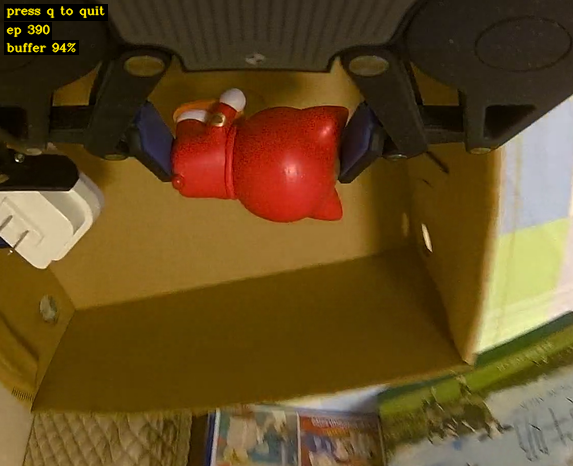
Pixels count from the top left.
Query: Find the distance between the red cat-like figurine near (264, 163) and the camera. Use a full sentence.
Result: The range from the camera to the red cat-like figurine near (264, 163) is 5 inches.
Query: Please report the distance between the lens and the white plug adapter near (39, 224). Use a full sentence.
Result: The camera's distance to the white plug adapter near (39, 224) comes out to 7 inches.
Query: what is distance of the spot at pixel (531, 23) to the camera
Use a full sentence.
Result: The photo places the spot at pixel (531, 23) at a depth of 2 inches.
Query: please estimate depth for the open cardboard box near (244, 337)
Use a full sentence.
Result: The camera's distance to the open cardboard box near (244, 337) comes out to 11 inches.
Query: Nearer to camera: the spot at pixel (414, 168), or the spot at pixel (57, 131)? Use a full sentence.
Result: Of the spot at pixel (414, 168) and the spot at pixel (57, 131), the lower depth value goes to the spot at pixel (57, 131).
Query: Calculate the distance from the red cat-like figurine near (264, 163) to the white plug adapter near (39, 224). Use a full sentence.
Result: The direct distance between the red cat-like figurine near (264, 163) and the white plug adapter near (39, 224) works out to 5 inches.
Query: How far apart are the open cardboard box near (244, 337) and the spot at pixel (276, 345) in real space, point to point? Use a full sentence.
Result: The spot at pixel (276, 345) lies at a distance from the open cardboard box near (244, 337) of about 1 inch.
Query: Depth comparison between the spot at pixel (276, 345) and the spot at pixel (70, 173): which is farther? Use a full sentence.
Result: Of the spot at pixel (276, 345) and the spot at pixel (70, 173), the more remote from the camera is the spot at pixel (276, 345).
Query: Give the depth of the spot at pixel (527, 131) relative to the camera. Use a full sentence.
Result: Looking through the camera, the spot at pixel (527, 131) is about 10 inches away.
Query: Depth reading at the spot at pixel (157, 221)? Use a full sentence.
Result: Along the camera's viewing axis, the spot at pixel (157, 221) is 12 inches out.
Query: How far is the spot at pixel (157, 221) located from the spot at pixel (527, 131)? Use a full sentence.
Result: The vector from the spot at pixel (157, 221) to the spot at pixel (527, 131) has a length of 12 inches.
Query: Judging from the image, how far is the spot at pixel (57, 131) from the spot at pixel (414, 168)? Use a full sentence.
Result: The 3D distance between the spot at pixel (57, 131) and the spot at pixel (414, 168) comes to 9 inches.
